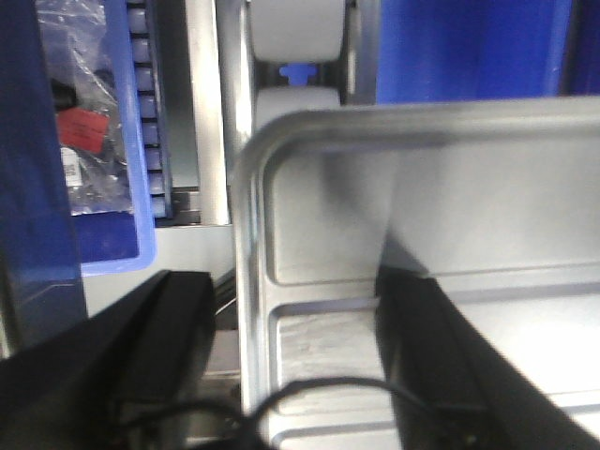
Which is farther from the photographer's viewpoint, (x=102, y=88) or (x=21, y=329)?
(x=102, y=88)

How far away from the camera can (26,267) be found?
0.385ft

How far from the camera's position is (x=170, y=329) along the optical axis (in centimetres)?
9.5

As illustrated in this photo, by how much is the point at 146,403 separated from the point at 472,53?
2.361 ft

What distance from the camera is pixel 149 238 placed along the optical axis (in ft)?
1.775

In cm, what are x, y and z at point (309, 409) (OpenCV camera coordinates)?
(0.6, 6.1, 13.8)

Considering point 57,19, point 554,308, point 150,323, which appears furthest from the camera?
point 57,19

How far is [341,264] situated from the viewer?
0.122 metres

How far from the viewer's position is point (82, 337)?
0.083 m

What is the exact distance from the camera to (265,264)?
0.120 metres

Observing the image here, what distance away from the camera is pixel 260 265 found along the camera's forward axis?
0.392ft

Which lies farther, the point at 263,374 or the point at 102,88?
the point at 102,88

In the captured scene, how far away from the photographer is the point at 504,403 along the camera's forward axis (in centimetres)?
7.3

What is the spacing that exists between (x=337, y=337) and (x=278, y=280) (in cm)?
2.6

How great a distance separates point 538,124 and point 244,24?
0.406 ft

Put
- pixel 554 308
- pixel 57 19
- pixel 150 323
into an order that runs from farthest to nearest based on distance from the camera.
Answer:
pixel 57 19 > pixel 554 308 > pixel 150 323

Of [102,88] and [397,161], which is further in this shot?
[102,88]

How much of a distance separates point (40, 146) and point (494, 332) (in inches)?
5.54

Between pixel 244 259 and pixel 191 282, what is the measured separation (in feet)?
0.048

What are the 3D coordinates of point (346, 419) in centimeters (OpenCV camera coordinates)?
(1.7, 6.5, 14.0)

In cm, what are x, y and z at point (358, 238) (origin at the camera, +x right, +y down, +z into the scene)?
(1.8, 0.9, 12.0)

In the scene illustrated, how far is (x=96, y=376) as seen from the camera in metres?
0.075
